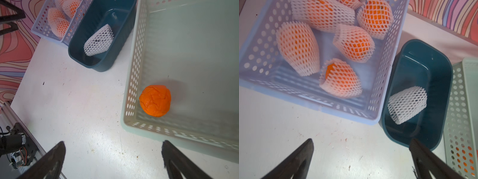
[INFO] the lavender perforated basket located at (311, 107) left/right from fingers: 8.5cm left
[INFO] the teal tub located at (447, 87) lateral side vs the fingertips: Right
[INFO] forward reach from the jaw tips to the lavender perforated basket located at (311, 107): 7.5cm
[INFO] tool tip to the teal tub located at (447, 87) along axis: 17.8cm
